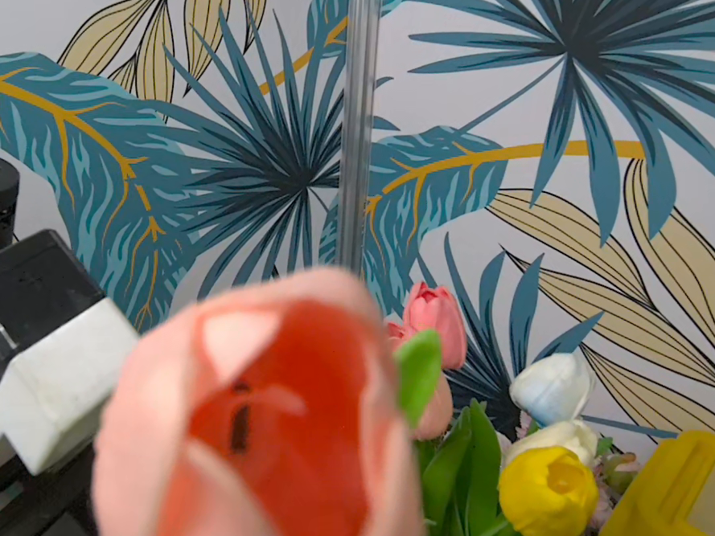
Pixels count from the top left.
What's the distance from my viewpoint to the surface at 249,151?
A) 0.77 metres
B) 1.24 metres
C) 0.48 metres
A) 0.77 metres
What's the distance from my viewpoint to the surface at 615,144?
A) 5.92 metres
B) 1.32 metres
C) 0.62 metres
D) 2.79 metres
C) 0.62 metres
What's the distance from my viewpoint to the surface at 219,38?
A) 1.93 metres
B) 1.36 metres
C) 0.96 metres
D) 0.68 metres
D) 0.68 metres
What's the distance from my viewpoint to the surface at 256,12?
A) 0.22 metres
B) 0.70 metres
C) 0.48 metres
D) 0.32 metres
B) 0.70 metres
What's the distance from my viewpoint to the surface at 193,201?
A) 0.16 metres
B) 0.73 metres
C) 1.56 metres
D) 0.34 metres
B) 0.73 metres
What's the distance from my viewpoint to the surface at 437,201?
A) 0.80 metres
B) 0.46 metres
A) 0.80 metres
